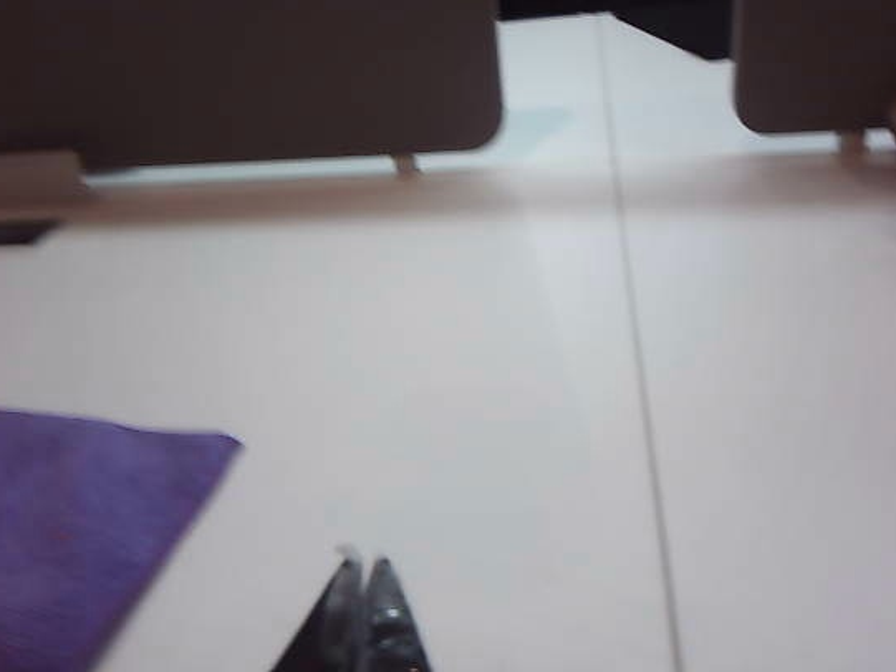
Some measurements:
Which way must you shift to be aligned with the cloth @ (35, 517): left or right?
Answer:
Left.
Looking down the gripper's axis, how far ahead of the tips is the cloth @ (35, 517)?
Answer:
0.187 m.
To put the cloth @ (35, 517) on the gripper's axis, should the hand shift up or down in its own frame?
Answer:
Down.
